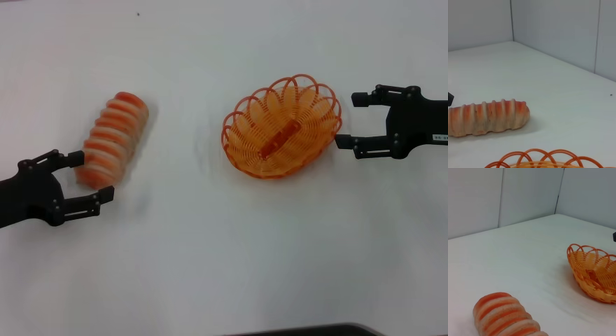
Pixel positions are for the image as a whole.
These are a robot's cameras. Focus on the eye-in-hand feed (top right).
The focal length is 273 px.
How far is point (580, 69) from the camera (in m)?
0.687
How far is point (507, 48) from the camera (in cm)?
88.5
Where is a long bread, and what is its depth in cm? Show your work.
Location: (483, 117)
Edges: (481, 103), (486, 133)
Apparent size = √((486 - 481)² + (133 - 103)²) = 30 px
Real size ≈ 5.0 cm
Depth = focal length · real size / apparent size = 273 · 5.0 / 30 = 45.5 cm
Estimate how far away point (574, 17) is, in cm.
66.6
